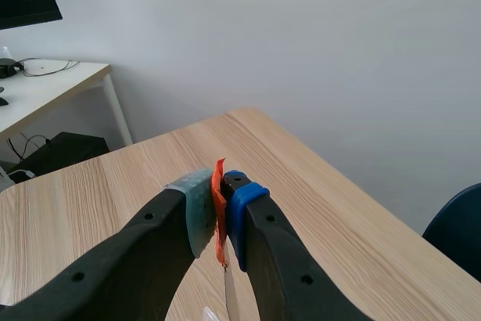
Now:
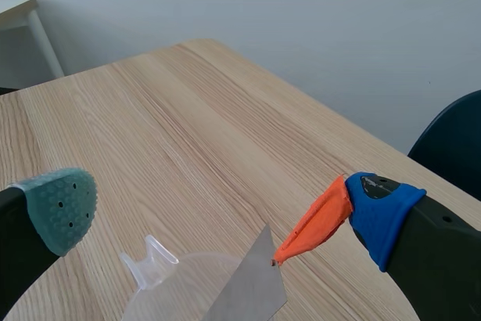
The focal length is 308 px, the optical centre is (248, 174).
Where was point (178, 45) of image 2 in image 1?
[226, 115]
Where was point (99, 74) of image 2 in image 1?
[162, 142]
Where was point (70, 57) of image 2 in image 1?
[132, 109]
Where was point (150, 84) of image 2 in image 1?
[203, 153]
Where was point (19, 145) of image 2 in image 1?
[101, 207]
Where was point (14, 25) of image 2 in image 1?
[92, 87]
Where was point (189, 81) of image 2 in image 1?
[235, 152]
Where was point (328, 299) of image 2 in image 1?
out of view
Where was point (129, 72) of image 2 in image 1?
[185, 141]
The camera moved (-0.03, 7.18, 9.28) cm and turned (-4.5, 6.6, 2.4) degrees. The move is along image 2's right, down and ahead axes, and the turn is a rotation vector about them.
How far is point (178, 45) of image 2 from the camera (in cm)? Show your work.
Same point in image 1: (226, 115)
Lens distortion: small
With the camera's turn undone = (226, 115) rotated by (4.5, -6.6, -2.4) degrees = (186, 90)
Disparity in y = 90 − 45 = 45 px
Pixels from centre = 90 − 174 = -84 px
Depth = (focal length × move down − pixels from centre × move ahead) ÷ disparity = (308 × 7.18 − (-84) × 9.28) ÷ 45 = (2211.44 − (-779.52)) ÷ 45 = 2990.96 ÷ 45 = 66.5 cm
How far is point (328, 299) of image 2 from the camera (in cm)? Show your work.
Same point in image 1: out of view, so can't triangulate
Depth ≈ 27.9 cm
